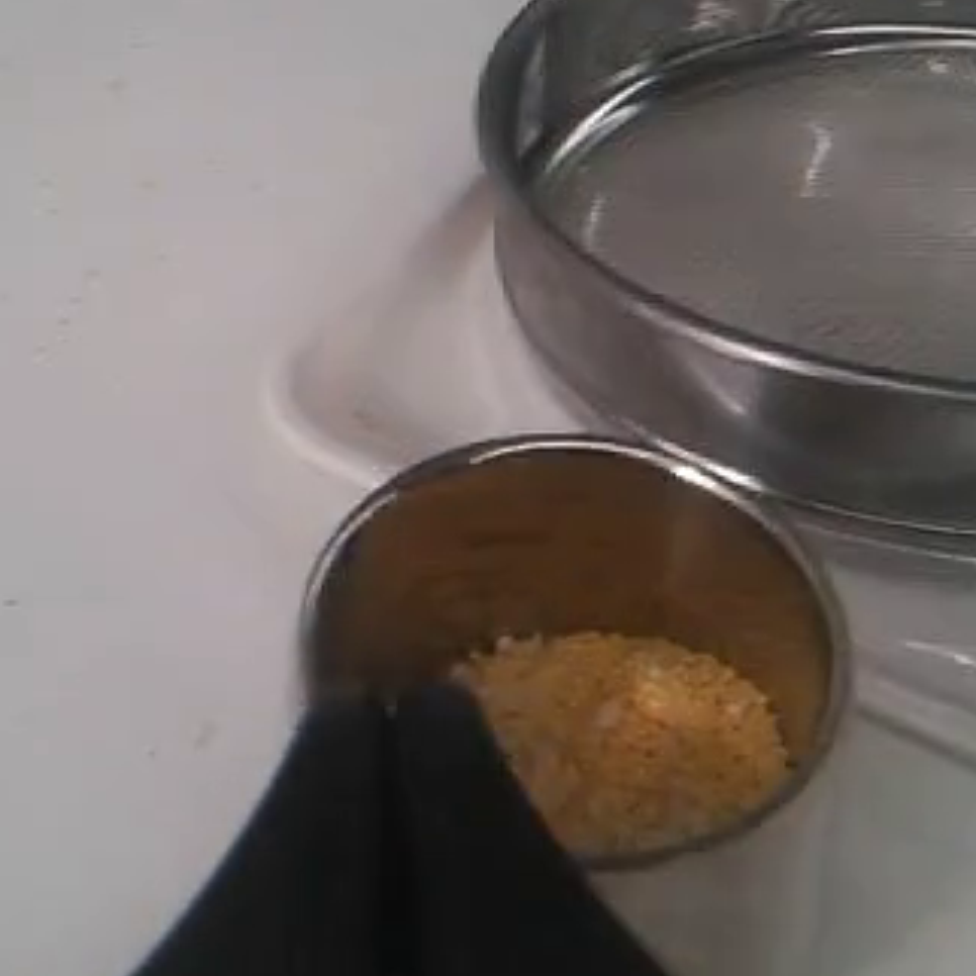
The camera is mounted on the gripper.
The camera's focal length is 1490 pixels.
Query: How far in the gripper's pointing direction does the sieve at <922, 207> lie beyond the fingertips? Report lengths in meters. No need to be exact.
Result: About 0.25 meters
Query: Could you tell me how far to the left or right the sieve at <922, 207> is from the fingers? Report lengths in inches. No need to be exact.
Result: Right 5 inches
